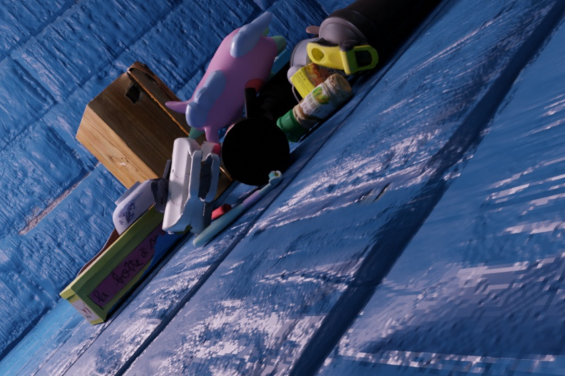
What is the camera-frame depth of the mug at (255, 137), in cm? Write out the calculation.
Edge pixels: (253, 89), (253, 185)
True size across the line of sight ~ 12.2 cm
Apparent size = 185 - 89 = 96 px
Focal length ~ 620 px
Distance from the camera = focal length * true size / apparent size = 620 * 12.2 / 96 = 78.8 cm
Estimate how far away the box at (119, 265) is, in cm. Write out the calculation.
Edge pixels: (163, 213), (76, 309)
True size across the line of sight ~ 21.3 cm
Apparent size = sqrt((163 - 76)**2 + (309 - 213)**2) = 130 px
Distance from the camera = focal length * true size / apparent size = 620 * 21.3 / 130 = 101.6 cm
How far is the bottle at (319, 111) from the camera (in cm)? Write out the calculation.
Edge pixels: (284, 133), (347, 81)
True size across the line of sight ~ 10.9 cm
Apparent size = sqrt((347 - 284)**2 + (133 - 81)**2) = 82 px
Distance from the camera = focal length * true size / apparent size = 620 * 10.9 / 82 = 82.4 cm
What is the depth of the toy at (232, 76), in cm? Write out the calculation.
Edge pixels: (271, 13), (180, 113)
True size across the line of sight ~ 21.6 cm
Apparent size = sqrt((271 - 180)**2 + (113 - 13)**2) = 135 px
Distance from the camera = focal length * true size / apparent size = 620 * 21.6 / 135 = 99.2 cm
